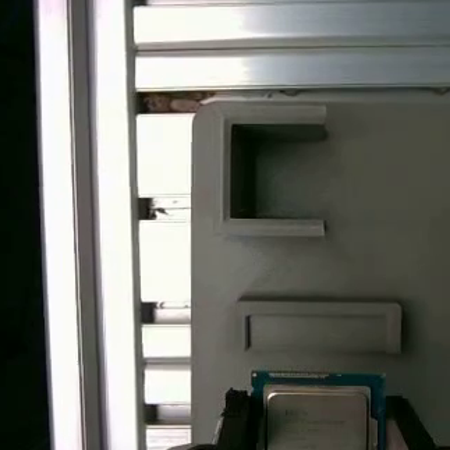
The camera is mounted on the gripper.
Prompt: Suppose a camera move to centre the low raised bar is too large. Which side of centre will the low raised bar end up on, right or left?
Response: Left

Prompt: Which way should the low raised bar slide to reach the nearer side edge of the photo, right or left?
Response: Right

